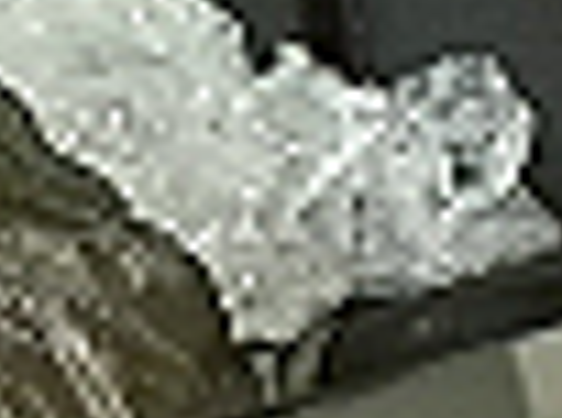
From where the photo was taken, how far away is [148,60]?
408 millimetres

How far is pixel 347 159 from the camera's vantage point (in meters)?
0.402

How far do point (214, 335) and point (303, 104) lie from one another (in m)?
0.102

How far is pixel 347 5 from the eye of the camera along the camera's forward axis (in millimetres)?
552

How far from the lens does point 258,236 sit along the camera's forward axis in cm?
39.3

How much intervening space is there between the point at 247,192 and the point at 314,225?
3.1 centimetres

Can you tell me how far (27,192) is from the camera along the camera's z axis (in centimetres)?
35.7

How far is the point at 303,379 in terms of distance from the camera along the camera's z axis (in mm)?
402

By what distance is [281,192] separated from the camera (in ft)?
1.294

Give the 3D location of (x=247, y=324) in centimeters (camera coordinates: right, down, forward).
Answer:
(-1.2, 4.6, 40.6)

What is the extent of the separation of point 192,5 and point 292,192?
0.093m

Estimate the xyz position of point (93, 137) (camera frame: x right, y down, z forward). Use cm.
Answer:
(-6.8, -2.7, 39.4)

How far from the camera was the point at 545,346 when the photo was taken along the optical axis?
28.6cm

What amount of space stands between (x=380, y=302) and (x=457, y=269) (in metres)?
0.035

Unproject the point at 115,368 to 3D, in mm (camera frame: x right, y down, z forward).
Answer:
(-53, 54, 348)

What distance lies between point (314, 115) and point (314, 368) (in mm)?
102

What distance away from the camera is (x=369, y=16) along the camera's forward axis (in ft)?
1.764
